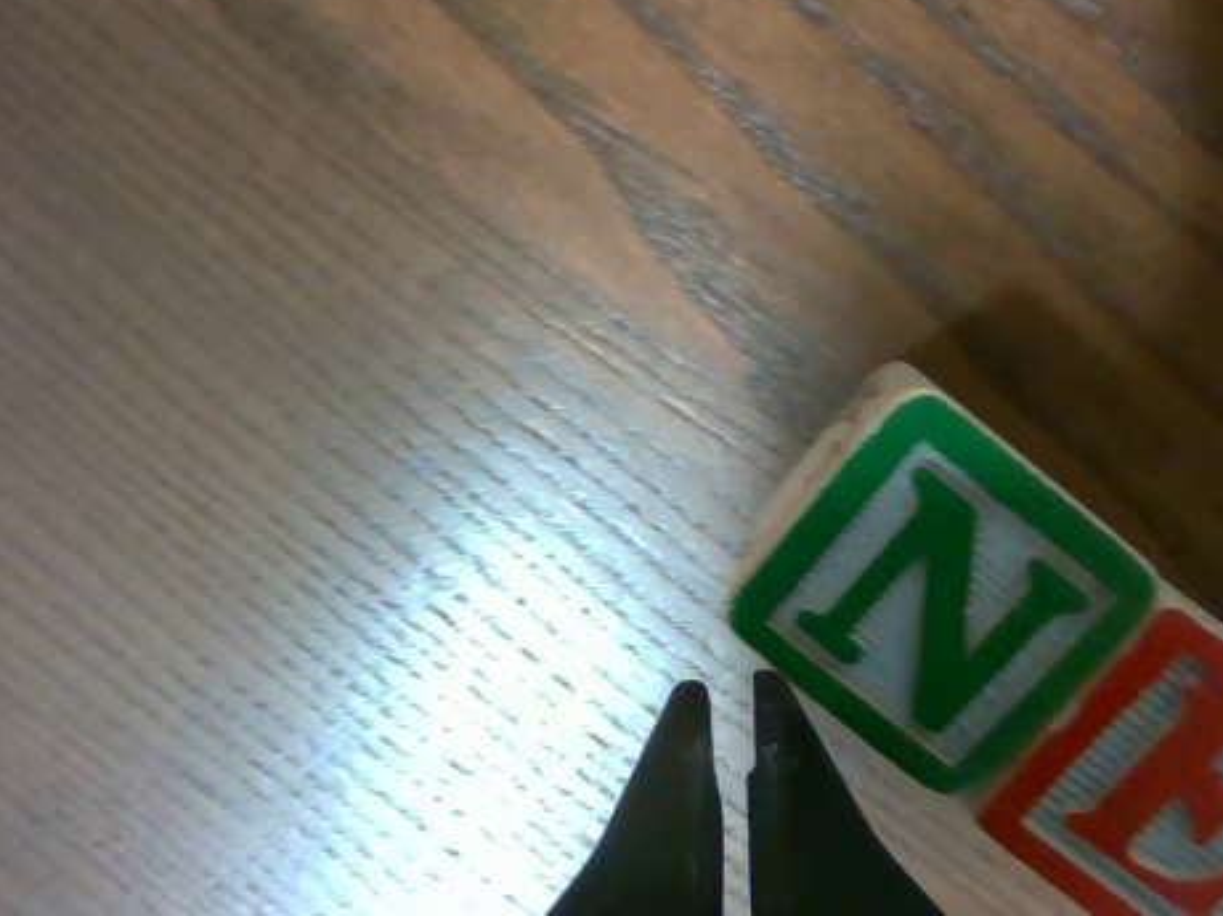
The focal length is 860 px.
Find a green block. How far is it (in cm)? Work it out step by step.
Position in the image: (945, 596)
Edge pixels: (811, 489), (1067, 703)
Span in the image = √((1067 − 811)² + (703 − 489)²) = 334 px
Actual span ≈ 3.1 cm
Depth = focal length × actual span ÷ span in the image = 860 × 3.1 ÷ 334 = 8.0 cm
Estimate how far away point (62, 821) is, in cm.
13.4
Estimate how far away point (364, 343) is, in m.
0.12
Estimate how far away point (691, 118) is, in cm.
10.5
